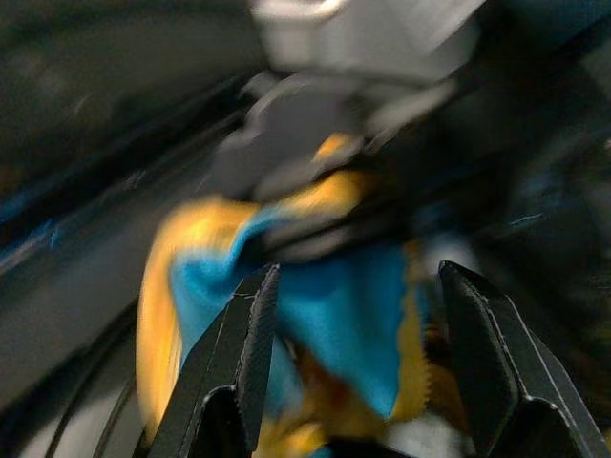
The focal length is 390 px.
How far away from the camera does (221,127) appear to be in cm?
29.0

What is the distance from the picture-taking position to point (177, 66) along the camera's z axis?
0.937 feet

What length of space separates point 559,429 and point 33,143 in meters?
0.273

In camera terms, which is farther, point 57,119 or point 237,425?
point 57,119

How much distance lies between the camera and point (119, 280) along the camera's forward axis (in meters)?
0.248

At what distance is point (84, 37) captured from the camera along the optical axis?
0.769 ft

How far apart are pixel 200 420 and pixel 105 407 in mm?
287

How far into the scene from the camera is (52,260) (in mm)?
213

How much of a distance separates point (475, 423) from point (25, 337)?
0.765 feet

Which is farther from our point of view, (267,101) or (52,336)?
(267,101)

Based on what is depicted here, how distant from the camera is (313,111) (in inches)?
12.28

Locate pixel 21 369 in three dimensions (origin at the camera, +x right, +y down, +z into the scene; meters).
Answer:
(-0.163, 0.082, 0.216)

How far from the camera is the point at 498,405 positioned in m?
0.074

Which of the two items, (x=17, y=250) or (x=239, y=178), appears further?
(x=239, y=178)

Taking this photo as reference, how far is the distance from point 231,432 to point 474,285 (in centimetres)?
6.3

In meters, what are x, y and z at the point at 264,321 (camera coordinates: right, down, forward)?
(-0.011, 0.023, 0.091)

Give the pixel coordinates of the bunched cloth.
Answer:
[325, 305]

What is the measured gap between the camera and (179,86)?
0.289 meters
